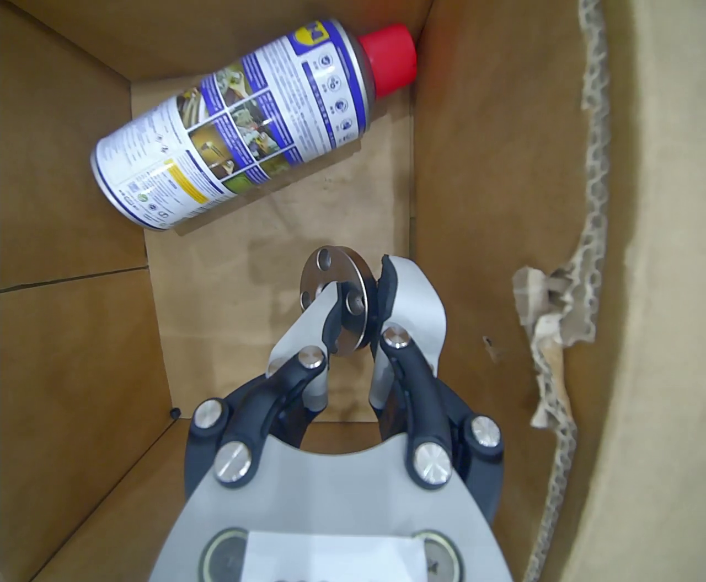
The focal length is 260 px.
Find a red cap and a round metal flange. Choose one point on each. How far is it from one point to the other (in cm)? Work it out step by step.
Red cap: at (389, 56), depth ≈ 14.3 cm
Round metal flange: at (336, 275), depth ≈ 13.1 cm
Offset across the image ≈ 13.1 cm
Depth offset = 14.3 − 13.1 = 1.2 cm
Straight-line distance = √(offset across the image² + depth offset²) = √(13.1² + 1.2²) = 13.2 cm
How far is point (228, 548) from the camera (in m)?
0.05
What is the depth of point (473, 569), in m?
0.04
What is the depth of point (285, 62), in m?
0.13
